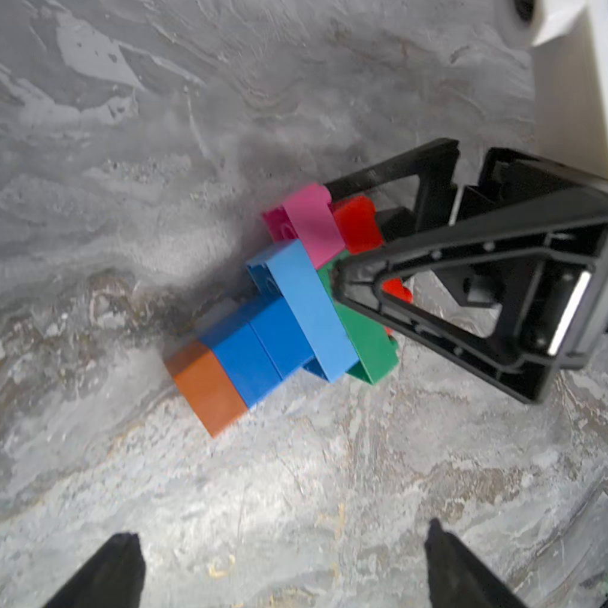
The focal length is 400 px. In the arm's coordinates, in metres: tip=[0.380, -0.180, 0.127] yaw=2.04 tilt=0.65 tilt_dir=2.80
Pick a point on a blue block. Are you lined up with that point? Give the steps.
Blue block: at (278, 312)
Spot straight below the gripper: (174, 434)
Error right in the image ≈ 0.041 m
Error up in the image ≈ 0.055 m
Image right, in the arm's axes = (cos(yaw), sin(yaw)) = (cos(2.04), sin(2.04)) = (-0.452, 0.892)
Image up, in the arm's axes = (-sin(yaw), cos(yaw)) = (-0.892, -0.452)
Move = error right × image right + error up × image up = 0.041 × (-0.452, 0.892) + 0.055 × (-0.892, -0.452) = (-0.068, 0.012) m
Target = tip + move = (0.380, -0.180) + (-0.068, 0.012) = (0.312, -0.168) m
Length of the move = √((-0.068)² + 0.012²) = 0.069 m
Lined up (within 0.02 m)? 0.069 ≥ 0.02, so no
